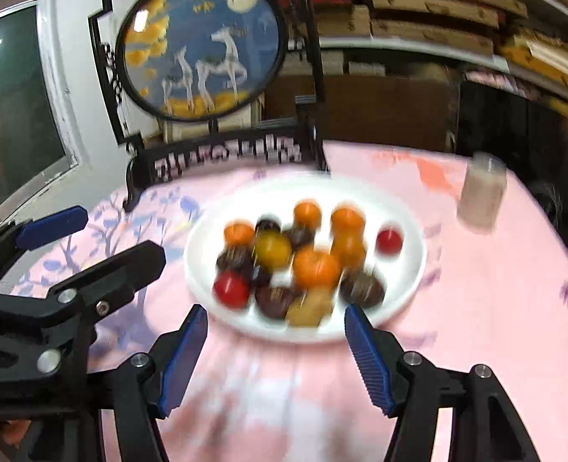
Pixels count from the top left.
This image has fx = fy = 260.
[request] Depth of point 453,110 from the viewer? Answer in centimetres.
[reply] 80.2 centimetres
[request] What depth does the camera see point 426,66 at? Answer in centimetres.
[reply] 81.5 centimetres
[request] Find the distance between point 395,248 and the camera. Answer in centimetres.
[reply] 25.1 centimetres
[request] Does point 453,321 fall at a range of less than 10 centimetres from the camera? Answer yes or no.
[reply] No
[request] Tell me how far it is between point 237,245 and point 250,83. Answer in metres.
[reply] 0.299 metres
